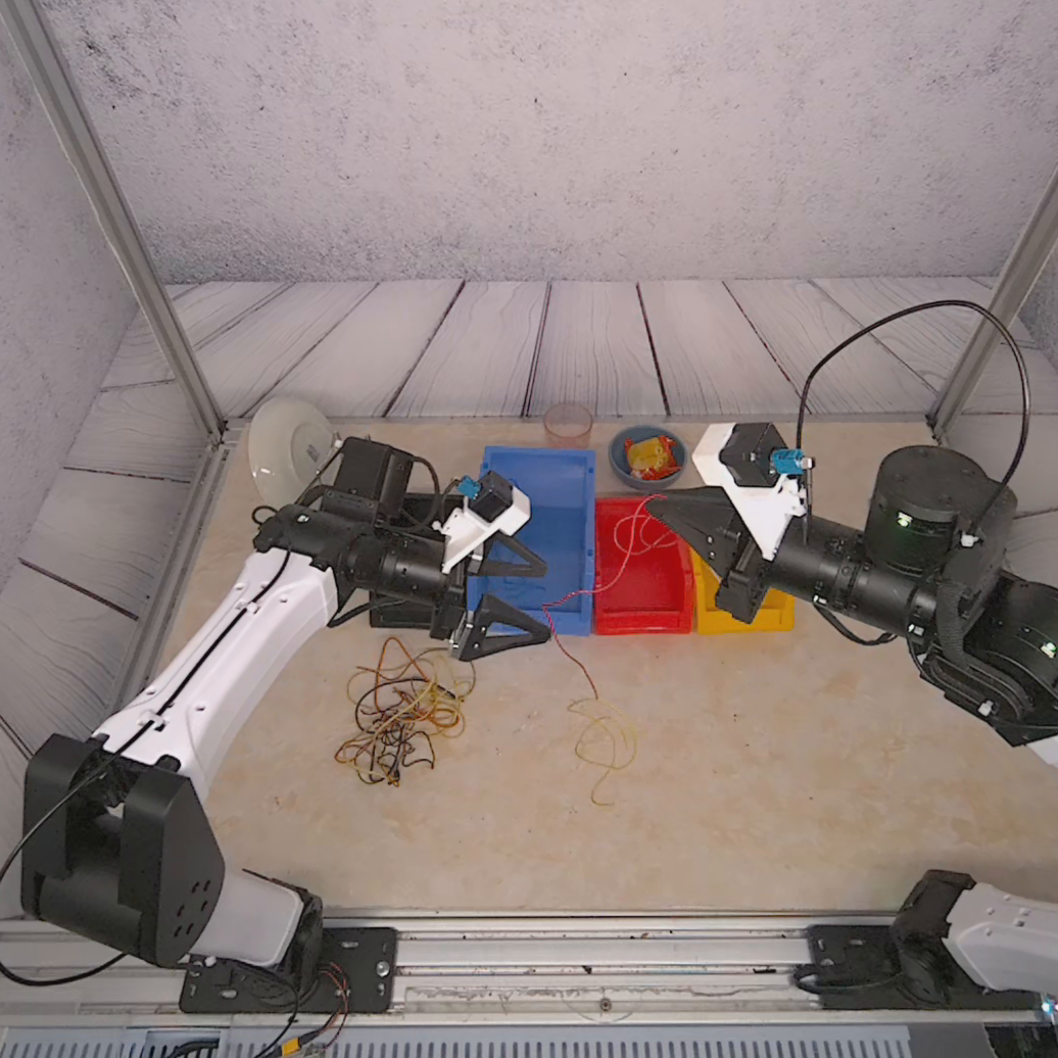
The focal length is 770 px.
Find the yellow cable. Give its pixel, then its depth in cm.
(632, 693), 94.8 cm
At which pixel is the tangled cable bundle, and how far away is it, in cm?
(401, 707), 90.4 cm
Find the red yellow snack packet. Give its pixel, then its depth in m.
(657, 455), 1.136 m
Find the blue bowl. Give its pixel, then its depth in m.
(657, 457), 1.136 m
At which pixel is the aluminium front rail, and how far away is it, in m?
(513, 982), 0.745 m
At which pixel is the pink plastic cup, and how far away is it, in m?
(565, 427), 1.147 m
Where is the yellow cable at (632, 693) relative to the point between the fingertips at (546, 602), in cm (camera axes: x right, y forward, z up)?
10.9, 23.5, -15.1
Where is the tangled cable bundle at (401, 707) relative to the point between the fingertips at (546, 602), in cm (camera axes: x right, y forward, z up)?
-16.7, 19.1, -15.4
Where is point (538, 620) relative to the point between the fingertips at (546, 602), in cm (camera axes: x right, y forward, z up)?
-0.8, -3.5, -1.0
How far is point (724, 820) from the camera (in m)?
0.841
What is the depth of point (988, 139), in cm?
92.9
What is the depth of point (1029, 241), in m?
1.010
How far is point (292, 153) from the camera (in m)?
0.941
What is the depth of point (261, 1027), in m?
0.715
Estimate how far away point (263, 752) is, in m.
0.894
